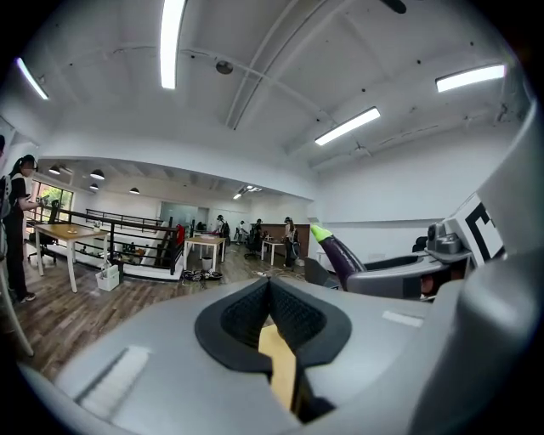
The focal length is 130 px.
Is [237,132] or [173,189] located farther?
[173,189]

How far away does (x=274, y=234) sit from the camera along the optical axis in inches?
227.67

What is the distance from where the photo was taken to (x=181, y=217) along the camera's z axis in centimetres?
515.3

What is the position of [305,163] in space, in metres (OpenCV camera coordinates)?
(1.152, -1.661, 3.831)

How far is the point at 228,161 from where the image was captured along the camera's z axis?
2619 mm

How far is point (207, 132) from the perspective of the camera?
2.399 metres

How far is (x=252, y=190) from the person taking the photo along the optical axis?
215.01 inches

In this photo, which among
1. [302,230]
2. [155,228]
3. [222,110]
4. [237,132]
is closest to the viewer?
[155,228]

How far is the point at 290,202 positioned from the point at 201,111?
4340mm

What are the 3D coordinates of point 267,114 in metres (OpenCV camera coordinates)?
(-0.042, -2.186, 2.340)

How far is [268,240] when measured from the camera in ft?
15.641

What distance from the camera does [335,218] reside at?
3.414 meters

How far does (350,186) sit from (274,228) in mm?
3687

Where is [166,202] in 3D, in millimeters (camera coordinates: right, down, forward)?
(-4616, -584, 4835)

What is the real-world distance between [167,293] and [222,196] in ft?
15.697

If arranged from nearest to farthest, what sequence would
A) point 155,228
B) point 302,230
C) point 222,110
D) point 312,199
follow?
point 155,228, point 222,110, point 312,199, point 302,230

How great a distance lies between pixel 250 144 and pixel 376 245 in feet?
12.902

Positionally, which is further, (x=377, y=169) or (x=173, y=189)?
(x=173, y=189)

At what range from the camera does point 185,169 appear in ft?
7.155

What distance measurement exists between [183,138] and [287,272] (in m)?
4.146

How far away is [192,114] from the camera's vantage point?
2.202 m

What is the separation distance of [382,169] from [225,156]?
3.688 m

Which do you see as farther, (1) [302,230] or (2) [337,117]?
(1) [302,230]
